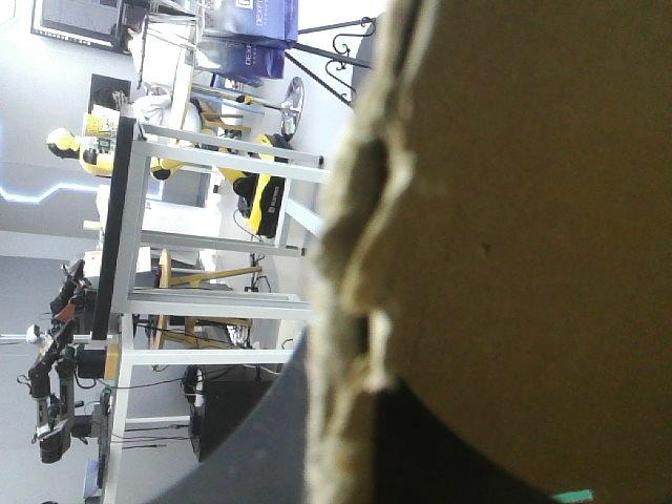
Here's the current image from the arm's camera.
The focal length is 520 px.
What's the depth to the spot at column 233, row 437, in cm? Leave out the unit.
7.5
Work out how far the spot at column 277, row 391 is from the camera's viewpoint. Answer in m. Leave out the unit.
0.087
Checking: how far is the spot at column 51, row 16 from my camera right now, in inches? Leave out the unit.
174.9
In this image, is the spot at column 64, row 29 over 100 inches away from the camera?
Yes.
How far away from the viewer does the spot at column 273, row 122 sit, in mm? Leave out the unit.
3827
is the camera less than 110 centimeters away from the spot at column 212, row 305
No.
